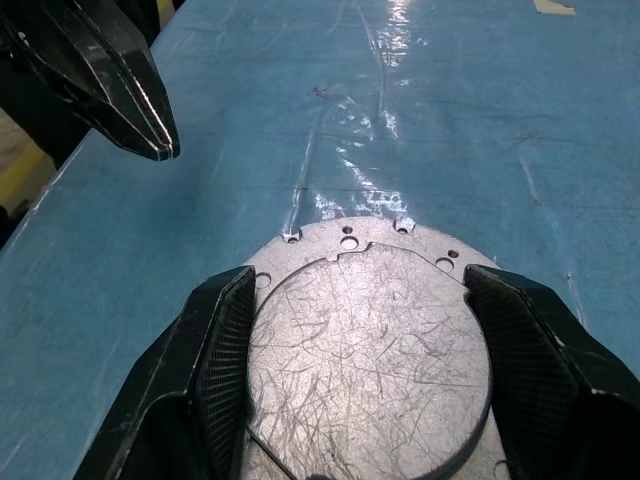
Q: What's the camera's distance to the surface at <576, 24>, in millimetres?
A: It's 249 mm away.
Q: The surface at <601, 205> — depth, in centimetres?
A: 16.6 cm or so.
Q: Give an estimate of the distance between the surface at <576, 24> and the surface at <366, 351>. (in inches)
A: It comes to 11.0 in.
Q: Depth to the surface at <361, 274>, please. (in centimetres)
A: 9.8 cm or so.
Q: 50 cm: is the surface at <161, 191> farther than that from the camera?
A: no
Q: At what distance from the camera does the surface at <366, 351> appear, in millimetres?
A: It's about 84 mm away.
